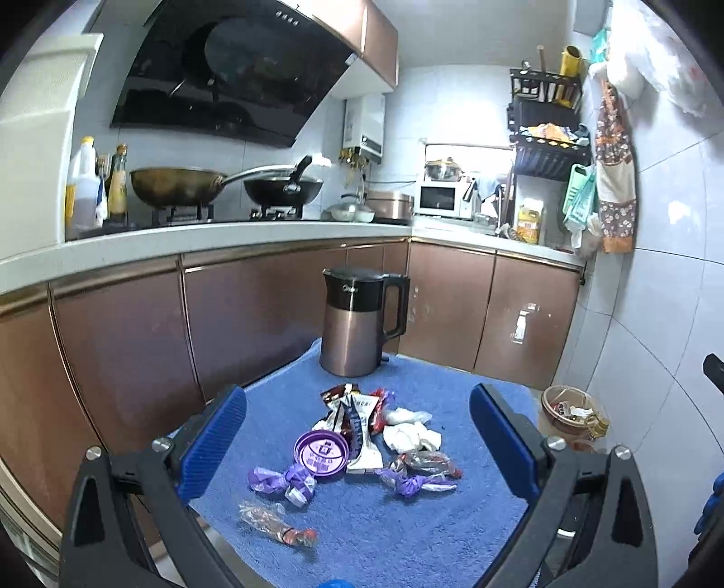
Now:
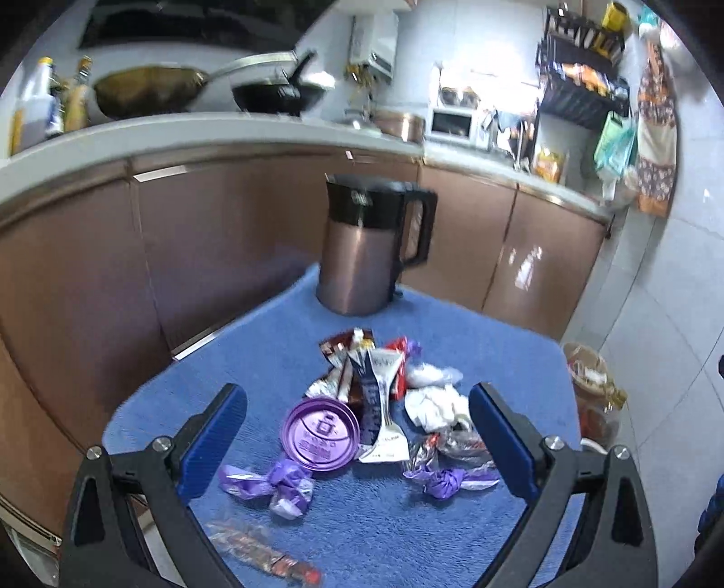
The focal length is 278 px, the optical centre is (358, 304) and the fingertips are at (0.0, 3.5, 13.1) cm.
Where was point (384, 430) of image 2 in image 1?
[365, 449]
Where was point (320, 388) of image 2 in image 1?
[321, 425]
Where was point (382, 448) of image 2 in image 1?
[363, 460]
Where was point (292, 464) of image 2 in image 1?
[301, 466]
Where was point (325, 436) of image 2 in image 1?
[324, 455]
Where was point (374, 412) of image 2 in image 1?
[358, 436]
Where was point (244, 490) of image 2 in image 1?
[267, 484]
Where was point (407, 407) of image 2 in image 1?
[384, 438]
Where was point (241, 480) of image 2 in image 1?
[265, 477]
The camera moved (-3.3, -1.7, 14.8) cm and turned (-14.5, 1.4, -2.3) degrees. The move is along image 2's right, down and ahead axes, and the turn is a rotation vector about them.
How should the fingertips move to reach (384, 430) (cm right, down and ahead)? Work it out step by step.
In image 1: (365, 449)
Lens distortion: too large to triangulate
Depth: about 26.8 cm
Right of the camera: about 2.7 cm
Down from the camera: about 13.1 cm
Offset = (right, down, depth) - fingertips = (2.7, 13.1, 26.8) - (0.0, 3.5, 13.1) = (2.7, 9.6, 13.7) cm
Between the fingers? no
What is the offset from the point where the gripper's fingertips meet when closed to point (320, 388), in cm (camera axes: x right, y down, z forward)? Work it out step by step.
In image 1: (321, 425)
Lens distortion: too large to triangulate
Depth: about 33.4 cm
Right of the camera: about -4.8 cm
Down from the camera: about 10.4 cm
Offset = (right, down, depth) - fingertips = (-4.8, 10.4, 33.4) - (0.0, 3.5, 13.1) = (-4.8, 6.9, 20.3) cm
Between the fingers? no
